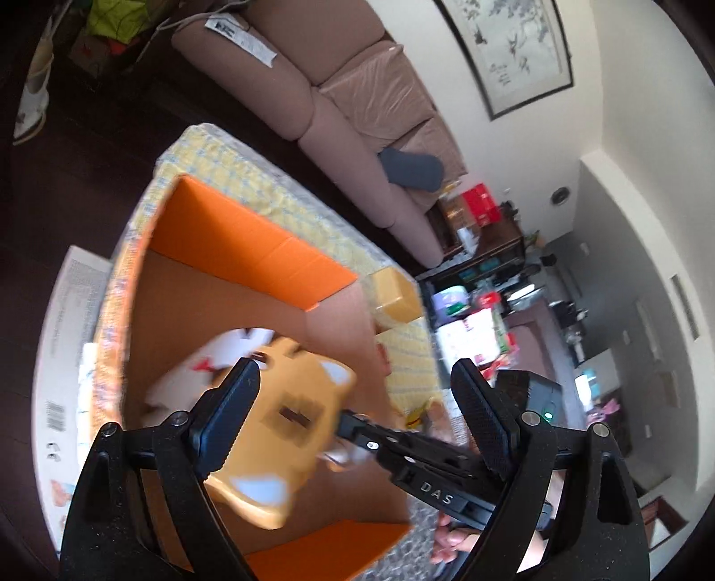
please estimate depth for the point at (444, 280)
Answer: 2.65 m.
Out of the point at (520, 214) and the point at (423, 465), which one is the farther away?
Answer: The point at (520, 214).
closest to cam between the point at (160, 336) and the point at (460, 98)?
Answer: The point at (160, 336).
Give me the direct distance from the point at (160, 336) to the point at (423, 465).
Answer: 0.20 m.
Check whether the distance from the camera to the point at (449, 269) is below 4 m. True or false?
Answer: True.
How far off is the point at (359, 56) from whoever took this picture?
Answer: 1.00 m.
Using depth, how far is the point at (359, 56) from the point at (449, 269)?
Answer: 1.96 m.
